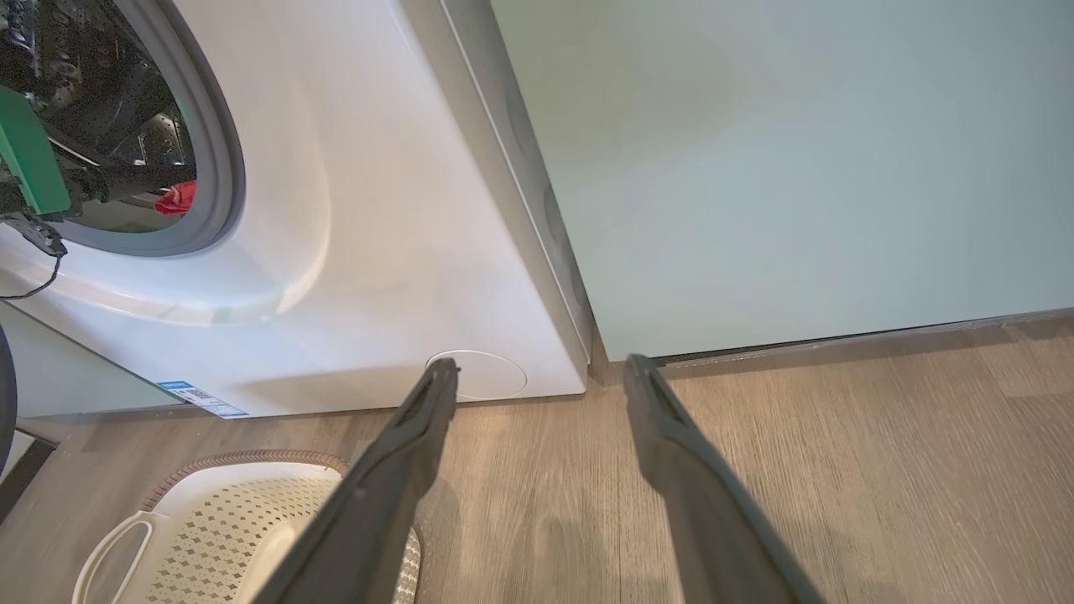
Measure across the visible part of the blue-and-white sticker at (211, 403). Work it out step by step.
Physical size ≈ 11.4 cm
Edges: (168, 382), (237, 416)
Apparent size = √((237 - 168)² + (416 - 382)²) = 77 px
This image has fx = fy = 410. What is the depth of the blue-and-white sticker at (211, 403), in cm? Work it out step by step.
Depth = focal length × physical size / apparent size = 410 × 11.4 / 77 = 60.7 cm
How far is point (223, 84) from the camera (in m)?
0.235
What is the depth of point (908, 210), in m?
0.257
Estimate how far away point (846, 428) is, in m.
0.393
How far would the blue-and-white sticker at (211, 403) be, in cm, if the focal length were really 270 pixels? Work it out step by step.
Depth = focal length × physical size / apparent size = 270 × 11.4 / 77 = 40.0 cm
